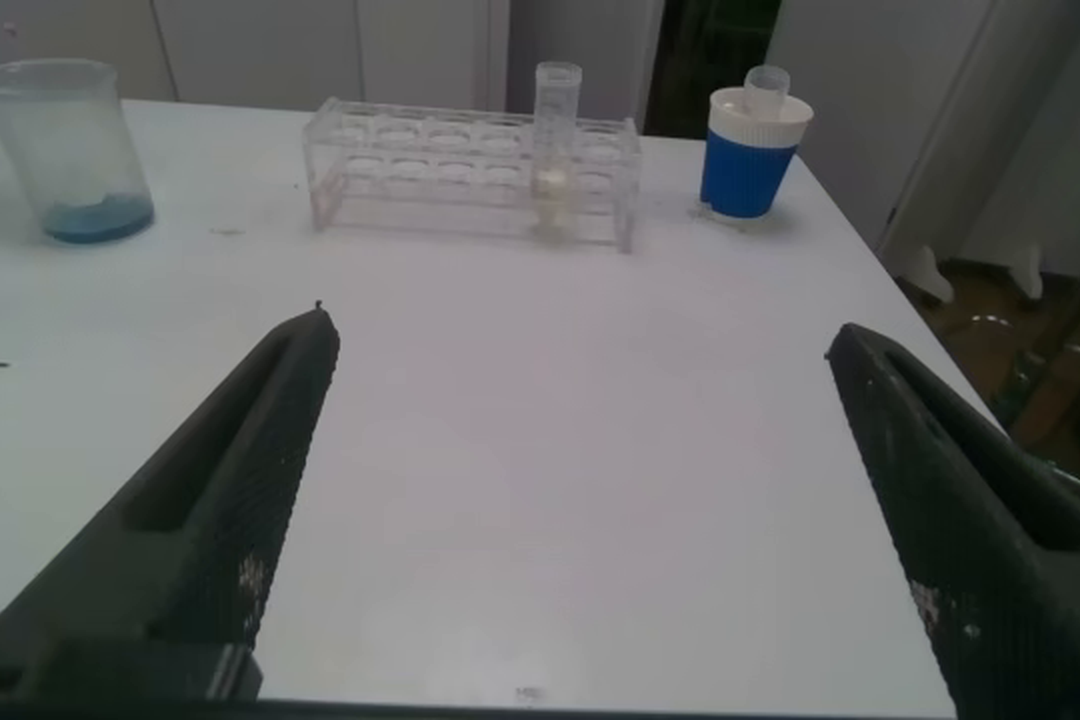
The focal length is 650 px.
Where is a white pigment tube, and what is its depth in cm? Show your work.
Location: (559, 147)
Opposite edges: (550, 240), (558, 63)
Size in the image = √((558 - 550)² + (240 - 63)²) = 177 px
True size ≈ 12.3 cm
Distance from the camera = focal length · true size / size in the image = 650 · 12.3 / 177 = 45.2 cm
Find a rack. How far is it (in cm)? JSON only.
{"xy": [471, 171], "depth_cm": 50.5}
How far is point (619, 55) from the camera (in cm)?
116.8
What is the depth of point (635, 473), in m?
0.323
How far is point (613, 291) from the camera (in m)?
0.445
